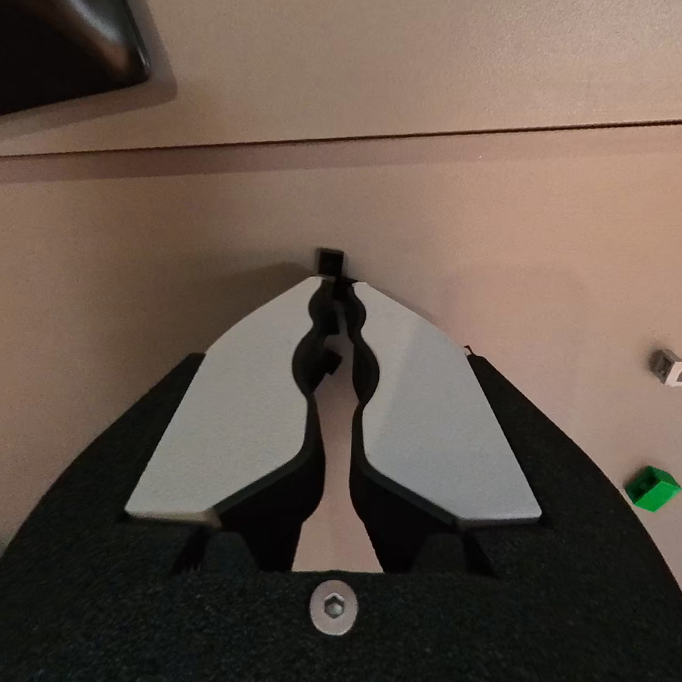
[request] distance camera the spot at (51, 149)
[reply] about 114 millimetres
[request] I'm checking: the spot at (602, 613) further than 100 millimetres from the camera? Answer yes or no.
[reply] no
[request] Tell me the distance between the camera and the spot at (117, 391).
[reply] about 183 millimetres
